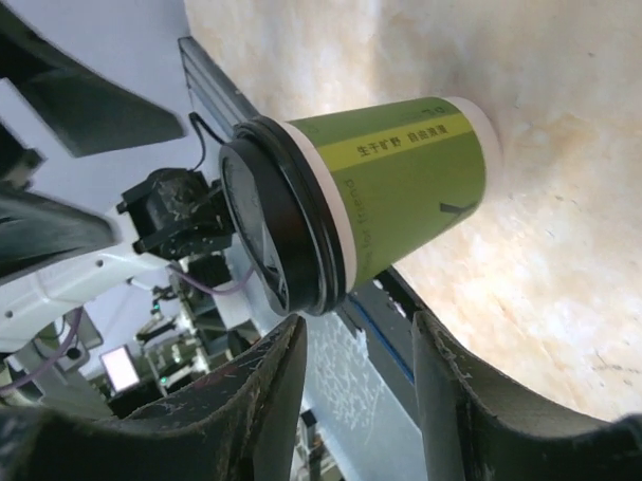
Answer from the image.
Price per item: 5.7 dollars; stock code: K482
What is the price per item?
5.7 dollars
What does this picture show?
A green paper cup with a black lid is seen near the dark fingers of a gripper, with a robot arm and cables in the background.
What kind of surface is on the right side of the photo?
A pale, mottled tabletop
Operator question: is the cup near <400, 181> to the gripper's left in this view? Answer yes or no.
no
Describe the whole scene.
A green takeaway cup with a yellow band and a black lid appears on its side in the tilted view, beside a pale mottled surface. Dark gripper fingers reach in from the bottom edge, and other dark pointed parts show at the upper left. Behind the cup are a white and black robot arm, some cables and a blurry, cluttered room.
